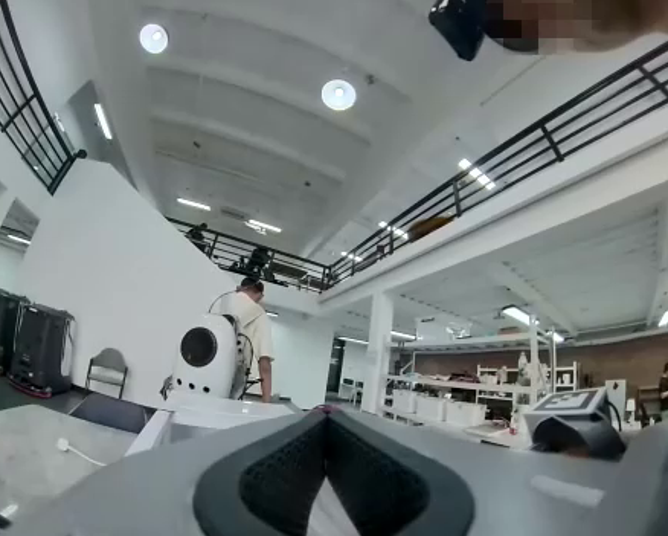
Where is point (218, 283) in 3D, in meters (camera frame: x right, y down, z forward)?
(-1.754, 0.201, 3.294)

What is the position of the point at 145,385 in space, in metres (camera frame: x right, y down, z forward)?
(-2.529, 1.485, 2.293)

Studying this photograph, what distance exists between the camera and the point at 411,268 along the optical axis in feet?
9.32

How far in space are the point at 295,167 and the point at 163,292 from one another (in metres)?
3.95

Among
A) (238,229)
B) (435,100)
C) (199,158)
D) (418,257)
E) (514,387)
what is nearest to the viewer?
(514,387)

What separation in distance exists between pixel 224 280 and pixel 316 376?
3.48 metres

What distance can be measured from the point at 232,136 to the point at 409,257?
4526 millimetres

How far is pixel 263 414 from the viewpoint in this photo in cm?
61.1

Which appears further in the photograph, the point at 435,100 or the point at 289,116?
the point at 289,116

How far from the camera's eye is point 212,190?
600.4 cm

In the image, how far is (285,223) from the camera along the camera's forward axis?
6.89 metres

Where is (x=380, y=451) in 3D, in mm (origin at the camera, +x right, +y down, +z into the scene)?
(16, 61, 62)

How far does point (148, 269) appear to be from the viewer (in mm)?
2731

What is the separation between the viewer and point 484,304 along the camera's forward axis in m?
3.70

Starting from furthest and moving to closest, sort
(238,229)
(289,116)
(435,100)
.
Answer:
(238,229) > (289,116) > (435,100)

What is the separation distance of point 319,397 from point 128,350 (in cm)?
439.0

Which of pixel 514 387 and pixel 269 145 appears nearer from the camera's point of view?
pixel 514 387

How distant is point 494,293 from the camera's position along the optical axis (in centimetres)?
327.4

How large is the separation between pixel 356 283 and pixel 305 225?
11.537ft

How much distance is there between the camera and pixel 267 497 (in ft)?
0.17

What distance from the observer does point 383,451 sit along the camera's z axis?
0.06 m

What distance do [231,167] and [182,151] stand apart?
1305mm
